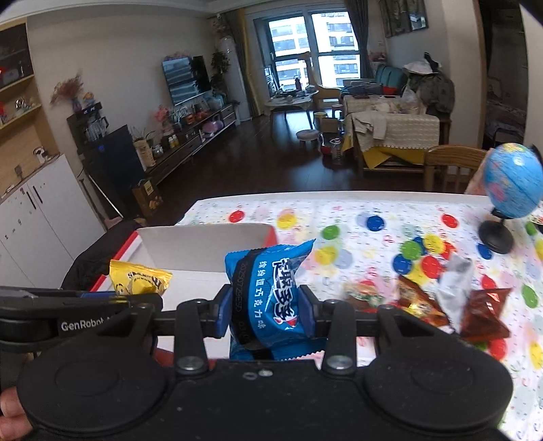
Prompt: Need depth of the blue snack packet located at <268, 288> from the camera. Reply in plain English.
Response: It's about 0.13 m away.

Prompt: How much more remote from the camera is pixel <264, 13> than the spotted cloth located at <373, 210>? Reply in plain English.
Response: Around 2.83 m, I think.

Prompt: Looking at this photo, what's the depth of pixel <339, 152>? Reply in plain English.
Response: The camera is 2.24 m from pixel <339, 152>.

Prompt: From where the camera sits, does pixel <179, 191> lie nearer than pixel <366, 284>? Return a boolean.
Response: false

Prompt: How far back from the lens is pixel <131, 163>? Reply in plain English.
Response: Somewhere near 2.08 m.

Prompt: What's the range from the camera to pixel <267, 270>? Reply in plain English.
Response: Around 0.13 m.

Prompt: Tell me how far into the scene pixel <429, 93> sits, measured from the camera. Reply in plain English.
Response: Looks like 1.41 m.

Prompt: The spotted cloth located at <373, 210> from the blue snack packet located at <268, 288>, distance? Reply in plain English.
Response: 0.47 m

